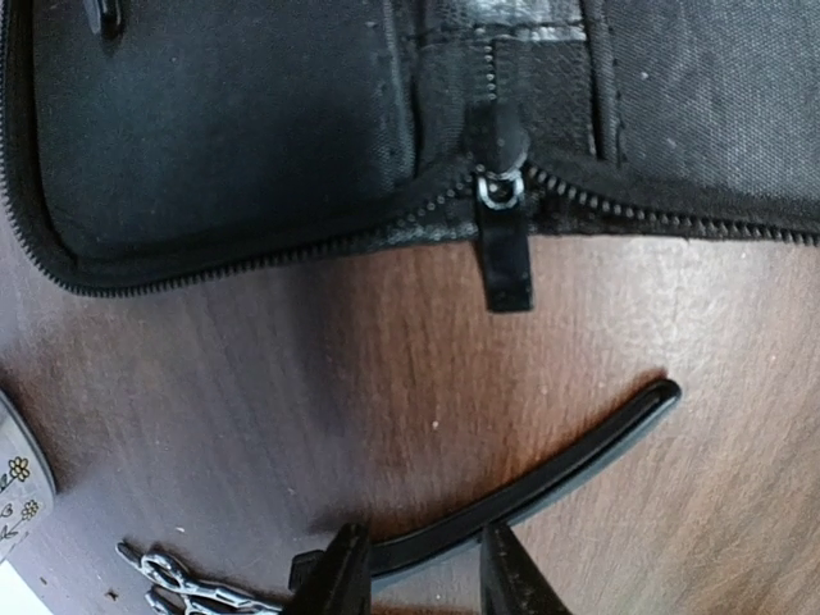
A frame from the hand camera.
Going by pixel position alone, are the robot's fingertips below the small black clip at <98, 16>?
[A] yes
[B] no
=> [A]
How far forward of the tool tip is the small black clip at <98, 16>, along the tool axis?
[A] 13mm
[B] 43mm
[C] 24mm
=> [A]
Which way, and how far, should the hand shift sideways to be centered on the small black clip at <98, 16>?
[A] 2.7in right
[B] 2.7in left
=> [B]
